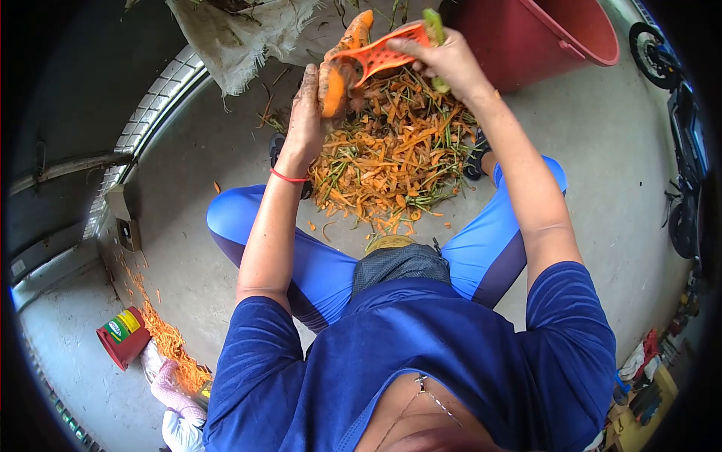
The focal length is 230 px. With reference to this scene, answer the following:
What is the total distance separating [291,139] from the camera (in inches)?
10.81

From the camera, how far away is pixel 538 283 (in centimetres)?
20.6

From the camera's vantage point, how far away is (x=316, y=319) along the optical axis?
42.1 centimetres

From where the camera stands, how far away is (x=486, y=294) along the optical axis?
15.40 inches

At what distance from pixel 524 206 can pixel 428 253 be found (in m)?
0.200

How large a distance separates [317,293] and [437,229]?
56.0cm

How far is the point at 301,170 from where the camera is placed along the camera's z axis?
0.986 ft

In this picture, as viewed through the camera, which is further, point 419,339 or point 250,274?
point 250,274

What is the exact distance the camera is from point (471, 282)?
0.394 m

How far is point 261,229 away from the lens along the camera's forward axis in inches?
11.66

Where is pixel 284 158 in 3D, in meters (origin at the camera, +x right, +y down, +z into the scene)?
(-0.102, -0.090, 0.282)

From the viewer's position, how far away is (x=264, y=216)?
295mm

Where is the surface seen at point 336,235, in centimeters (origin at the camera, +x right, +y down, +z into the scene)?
(-9.9, 3.4, 87.2)

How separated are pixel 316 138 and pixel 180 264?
1.217 metres

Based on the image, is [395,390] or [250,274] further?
[250,274]

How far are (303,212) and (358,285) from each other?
1.593 ft

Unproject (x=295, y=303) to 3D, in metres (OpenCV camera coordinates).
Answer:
(-0.130, 0.148, 0.418)

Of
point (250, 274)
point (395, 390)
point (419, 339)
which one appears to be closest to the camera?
point (395, 390)

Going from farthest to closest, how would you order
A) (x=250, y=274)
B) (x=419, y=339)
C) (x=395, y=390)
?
(x=250, y=274) > (x=419, y=339) > (x=395, y=390)

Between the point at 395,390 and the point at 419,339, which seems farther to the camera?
the point at 419,339

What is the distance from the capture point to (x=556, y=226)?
23.0cm

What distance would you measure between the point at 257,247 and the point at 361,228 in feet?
1.891

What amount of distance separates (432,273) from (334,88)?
352mm
